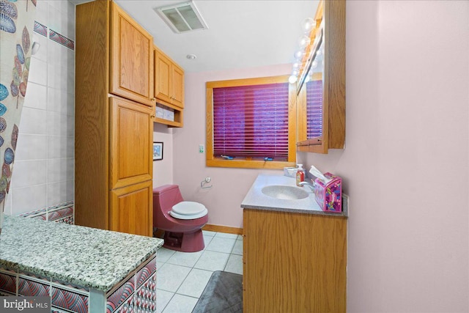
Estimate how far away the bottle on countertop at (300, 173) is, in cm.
167.8
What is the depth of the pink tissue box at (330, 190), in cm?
98.5
